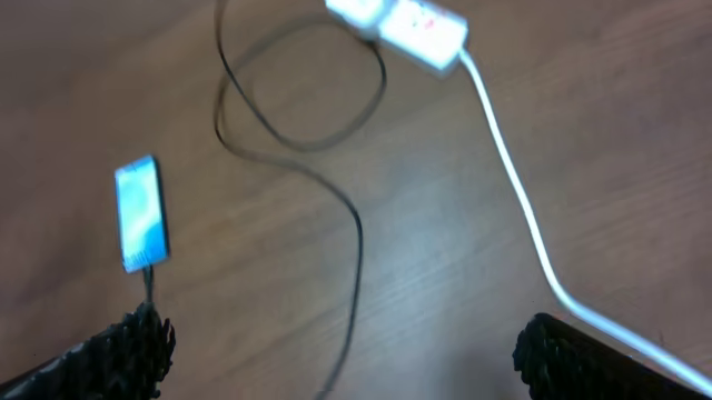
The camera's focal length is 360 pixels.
what is distance of the surface at x=609, y=361 to the camera
Answer in centimeters. Answer in JSON.
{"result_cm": 6.8}
Any idea how far the surface at x=609, y=361 is from the surface at x=537, y=176, in centimeters? Answer in JSON.
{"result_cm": 36.0}
Between the surface at x=617, y=52 and the surface at x=685, y=286, which is further from where the shot was taken? Answer in JSON.
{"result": "surface at x=617, y=52"}
How far does the camera sit from the surface at x=99, y=221, in centimeters? Answer in JSON.
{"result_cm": 54.9}
The surface at x=537, y=176 — depth, in centimeters? Answer in JSON.
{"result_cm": 38.9}
Looking at this photo, what's the depth of the surface at x=305, y=249, in centimeters? Answer in JSON.
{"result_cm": 44.3}
How far does the surface at x=693, y=325 lie from the point of view of this shot, in centimeters? Answer in JSON.
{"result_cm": 32.1}
